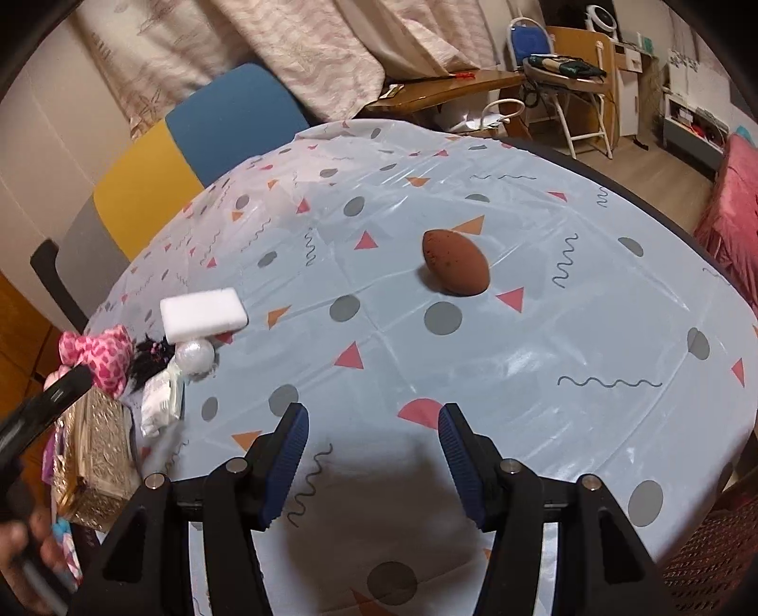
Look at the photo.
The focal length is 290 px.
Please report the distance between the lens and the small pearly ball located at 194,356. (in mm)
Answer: 266 millimeters
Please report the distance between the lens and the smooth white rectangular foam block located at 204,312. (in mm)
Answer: 282 millimeters
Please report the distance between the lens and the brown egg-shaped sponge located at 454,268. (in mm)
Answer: 215 millimeters
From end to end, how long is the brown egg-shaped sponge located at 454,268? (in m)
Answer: 0.063 meters
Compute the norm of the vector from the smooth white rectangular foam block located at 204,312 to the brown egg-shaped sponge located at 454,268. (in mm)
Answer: 259 millimeters
